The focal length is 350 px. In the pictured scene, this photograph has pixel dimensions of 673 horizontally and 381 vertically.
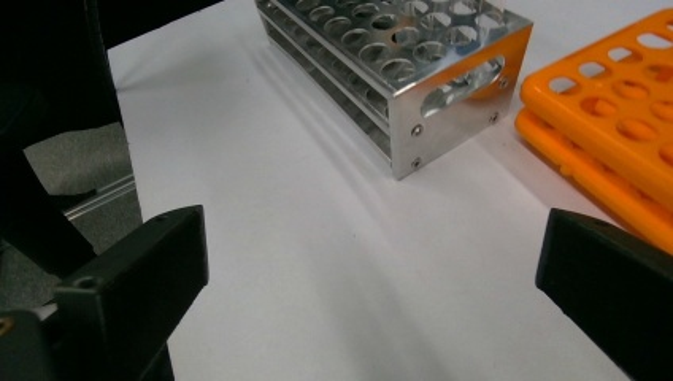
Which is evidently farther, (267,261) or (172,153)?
(172,153)

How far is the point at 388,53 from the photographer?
0.211 meters

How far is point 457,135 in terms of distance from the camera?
9.51 inches

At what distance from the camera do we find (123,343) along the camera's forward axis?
6.0 cm

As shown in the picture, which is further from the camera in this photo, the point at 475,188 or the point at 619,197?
the point at 475,188

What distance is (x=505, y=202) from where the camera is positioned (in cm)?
21.8

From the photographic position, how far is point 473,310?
0.606ft

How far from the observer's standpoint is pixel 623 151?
17.0 centimetres

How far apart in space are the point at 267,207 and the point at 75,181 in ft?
4.677

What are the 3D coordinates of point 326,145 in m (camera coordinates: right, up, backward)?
(-0.008, 0.036, -0.277)

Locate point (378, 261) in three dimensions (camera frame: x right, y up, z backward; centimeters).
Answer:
(2.6, -4.3, -21.2)

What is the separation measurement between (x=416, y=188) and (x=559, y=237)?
0.154 metres

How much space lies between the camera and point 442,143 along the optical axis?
0.239 meters

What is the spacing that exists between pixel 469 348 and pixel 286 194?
153 millimetres

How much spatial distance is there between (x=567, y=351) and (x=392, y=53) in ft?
0.600

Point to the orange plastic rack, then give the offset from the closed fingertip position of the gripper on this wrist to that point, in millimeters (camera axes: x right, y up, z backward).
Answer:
[611, 103], offset (143, 54, -77)

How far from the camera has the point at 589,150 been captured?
0.185 m

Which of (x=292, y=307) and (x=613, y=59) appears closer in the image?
(x=292, y=307)
